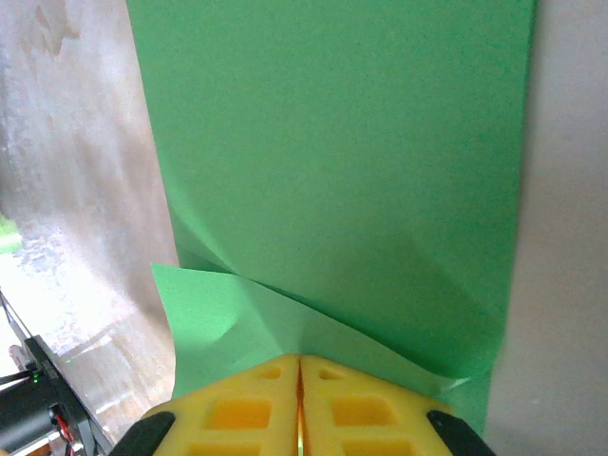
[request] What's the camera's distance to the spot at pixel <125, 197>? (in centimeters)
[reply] 14.2 cm
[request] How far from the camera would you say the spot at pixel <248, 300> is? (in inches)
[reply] 3.9 in
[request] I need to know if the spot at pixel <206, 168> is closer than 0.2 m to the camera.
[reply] Yes
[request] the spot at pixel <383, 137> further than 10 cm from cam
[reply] No
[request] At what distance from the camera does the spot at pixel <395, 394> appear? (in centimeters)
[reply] 6.9 cm
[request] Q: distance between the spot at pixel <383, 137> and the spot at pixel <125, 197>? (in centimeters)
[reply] 11.4 cm
